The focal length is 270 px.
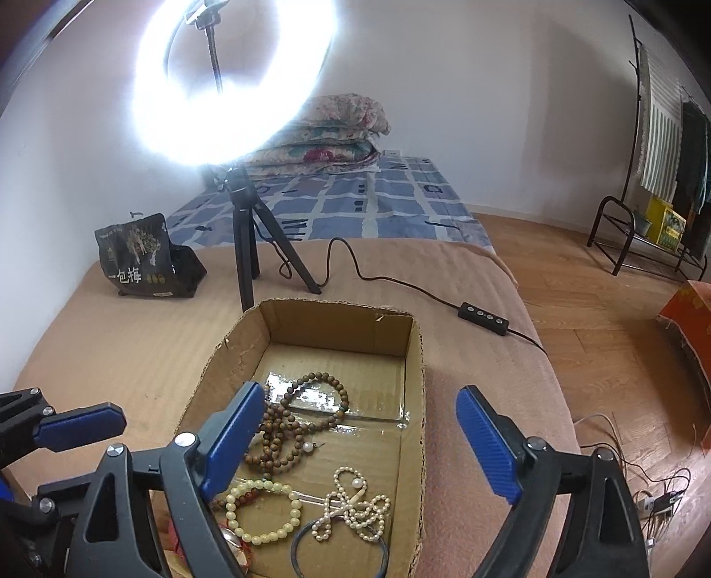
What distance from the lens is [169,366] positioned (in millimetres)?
281

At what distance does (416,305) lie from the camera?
359 mm

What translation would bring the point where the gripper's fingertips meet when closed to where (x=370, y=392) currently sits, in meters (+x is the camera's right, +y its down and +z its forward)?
(0.011, 0.043, 0.124)

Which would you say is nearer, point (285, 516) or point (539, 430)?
point (285, 516)

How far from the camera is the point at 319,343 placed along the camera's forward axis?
29.1 centimetres

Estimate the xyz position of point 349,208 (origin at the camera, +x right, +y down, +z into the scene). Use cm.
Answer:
(-2.0, -25.7, 66.5)

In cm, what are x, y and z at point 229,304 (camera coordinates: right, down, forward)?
(-18.8, -0.7, 37.0)

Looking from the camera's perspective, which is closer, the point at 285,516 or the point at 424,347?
the point at 285,516

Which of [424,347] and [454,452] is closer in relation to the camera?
[454,452]

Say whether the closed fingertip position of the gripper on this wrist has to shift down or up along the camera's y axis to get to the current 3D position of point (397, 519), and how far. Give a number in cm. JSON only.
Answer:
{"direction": "down", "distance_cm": 11.5}

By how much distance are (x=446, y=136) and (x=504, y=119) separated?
1.233 ft

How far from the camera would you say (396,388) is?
0.834ft

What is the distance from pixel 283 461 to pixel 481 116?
5.439 ft

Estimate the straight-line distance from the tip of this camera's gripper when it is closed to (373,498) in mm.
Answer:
123

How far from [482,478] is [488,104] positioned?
5.361ft

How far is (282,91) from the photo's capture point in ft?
0.572

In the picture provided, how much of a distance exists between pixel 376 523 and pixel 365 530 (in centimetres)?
1.0

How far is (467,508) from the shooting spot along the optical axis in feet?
0.550

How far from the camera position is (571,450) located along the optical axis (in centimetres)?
19.1

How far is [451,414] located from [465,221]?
50.9 cm

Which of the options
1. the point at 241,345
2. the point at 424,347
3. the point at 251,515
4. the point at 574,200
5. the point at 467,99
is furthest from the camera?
the point at 574,200

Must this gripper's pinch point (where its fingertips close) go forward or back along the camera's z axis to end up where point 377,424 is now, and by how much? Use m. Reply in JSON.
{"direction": "forward", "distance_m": 0.099}

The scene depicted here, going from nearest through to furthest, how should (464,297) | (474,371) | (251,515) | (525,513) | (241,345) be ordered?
(525,513)
(251,515)
(241,345)
(474,371)
(464,297)

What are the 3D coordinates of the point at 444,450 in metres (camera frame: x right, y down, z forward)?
(0.077, 0.125, 0.212)

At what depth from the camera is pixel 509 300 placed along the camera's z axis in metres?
0.369

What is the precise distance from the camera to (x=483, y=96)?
40.04 inches

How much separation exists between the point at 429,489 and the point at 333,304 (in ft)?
0.624
